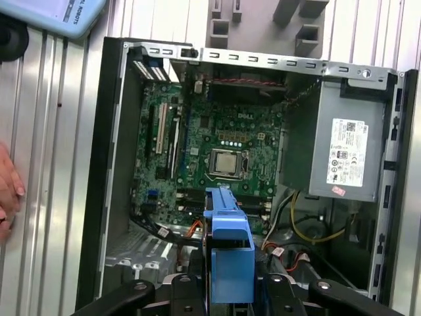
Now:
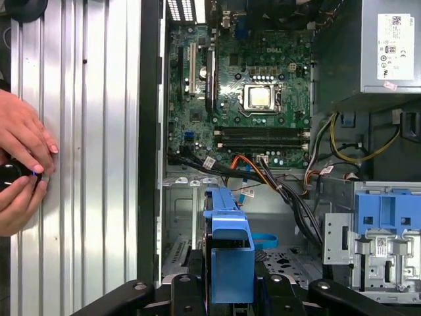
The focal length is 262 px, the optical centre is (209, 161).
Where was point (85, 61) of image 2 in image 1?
[59, 105]
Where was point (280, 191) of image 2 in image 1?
hidden
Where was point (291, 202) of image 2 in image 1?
hidden
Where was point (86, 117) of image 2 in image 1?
[56, 161]
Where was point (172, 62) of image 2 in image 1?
[143, 118]
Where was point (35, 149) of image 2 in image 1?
[1, 194]
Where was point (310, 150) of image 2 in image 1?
[271, 219]
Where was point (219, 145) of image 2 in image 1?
[180, 208]
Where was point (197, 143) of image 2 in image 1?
[159, 203]
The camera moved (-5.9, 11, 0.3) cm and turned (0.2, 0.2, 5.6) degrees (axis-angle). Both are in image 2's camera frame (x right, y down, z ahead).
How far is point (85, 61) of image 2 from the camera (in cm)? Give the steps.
Match in image 1: (59, 105)
Lens distortion: small
Without the rotation = (59, 105) rotated by (-0.2, -0.2, -5.6) degrees = (53, 121)
Disparity in y = 121 - 61 = 60 px
Pixels from centre = 121 - 161 = -40 px
Depth = (focal length · move down - pixels from centre · move ahead) / disparity = (262 · 11 - (-40) · 0.3) / 60 = (2882 - (-12)) / 60 = 2894 / 60 = 48.2 cm
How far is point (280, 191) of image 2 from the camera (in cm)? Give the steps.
Match in image 1: hidden, so can't triangulate
Depth ≈ 39.0 cm
